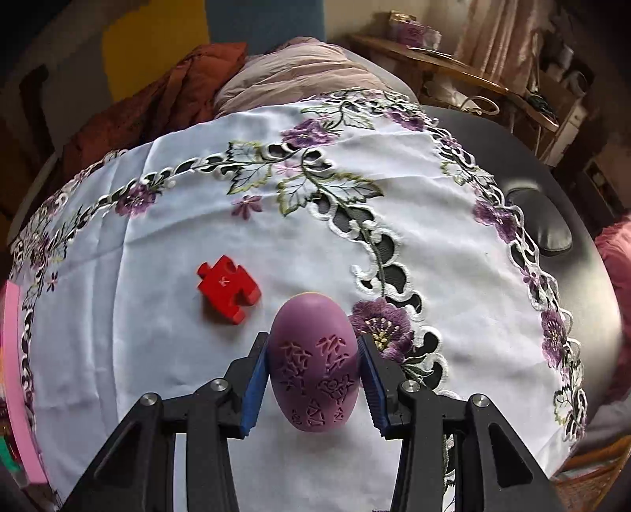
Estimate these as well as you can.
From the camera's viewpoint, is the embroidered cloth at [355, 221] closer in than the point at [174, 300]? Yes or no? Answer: no
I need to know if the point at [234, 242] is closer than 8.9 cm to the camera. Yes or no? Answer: no
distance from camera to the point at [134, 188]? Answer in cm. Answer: approx. 21.3 cm
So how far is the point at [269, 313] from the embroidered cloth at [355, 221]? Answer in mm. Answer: approx. 99 mm
